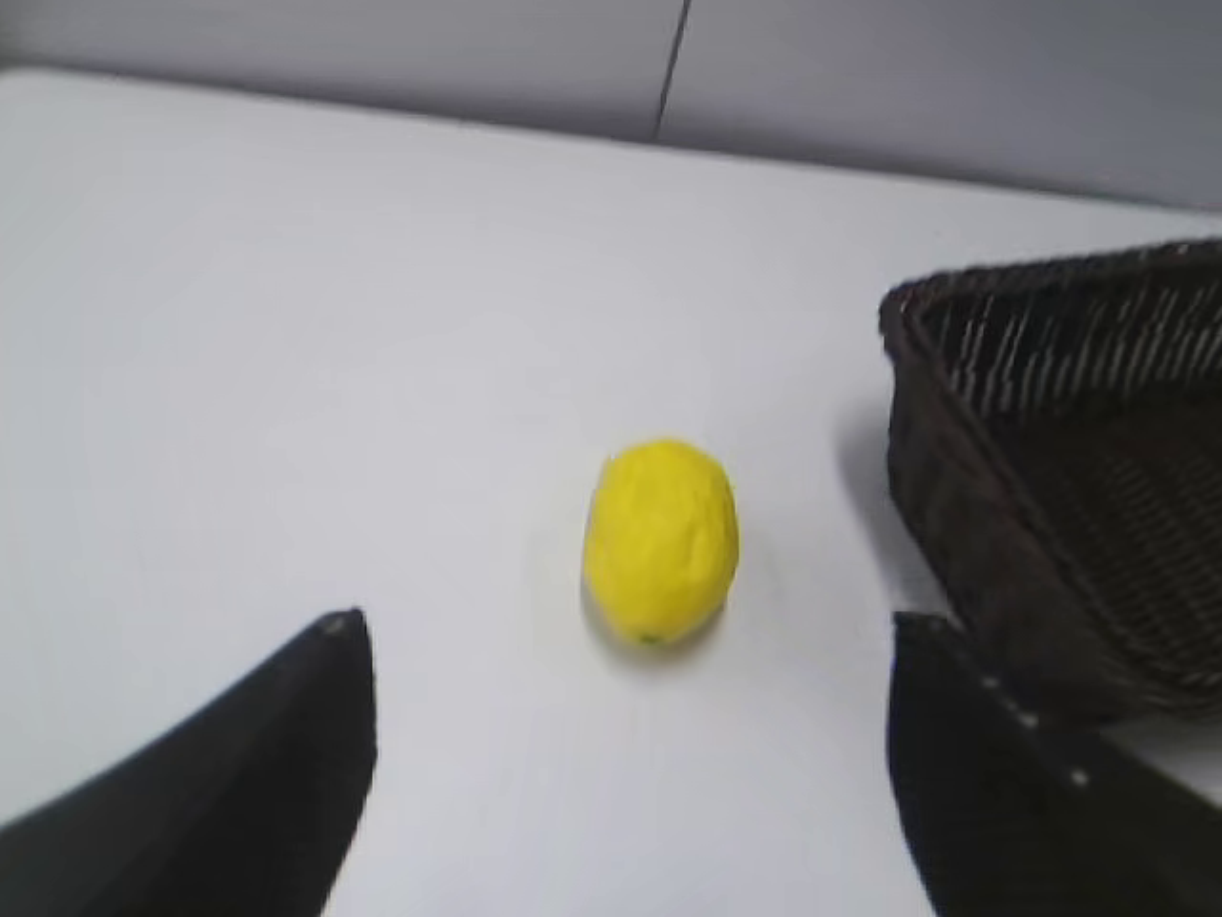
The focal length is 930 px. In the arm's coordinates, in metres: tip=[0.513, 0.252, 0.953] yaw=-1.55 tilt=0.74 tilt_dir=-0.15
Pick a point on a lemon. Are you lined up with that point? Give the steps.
Lemon: pixel (663, 541)
Where the gripper would land, going straight down: (528, 754)
Error right in the image ≈ 0.040 m
Error up in the image ≈ 0.066 m
Image right, in the arm's axes = (cos(yaw), sin(yaw)) = (cos(-1.55), sin(-1.55)) = (0.021, -1.000)
Image up, in the arm's axes = (-sin(yaw), cos(yaw)) = (1.000, 0.021)
Move = error right × image right + error up × image up = 0.040 × (0.021, -1.000) + 0.066 × (1.000, 0.021) = (0.067, -0.039) m
Goal = tip + move = (0.513, 0.252) + (0.067, -0.039) = (0.580, 0.213) m
Length of the move = √(0.067² + (-0.039)²) = 0.078 m
Lined up (within 0.02 m)? 0.078 ≥ 0.02, so no
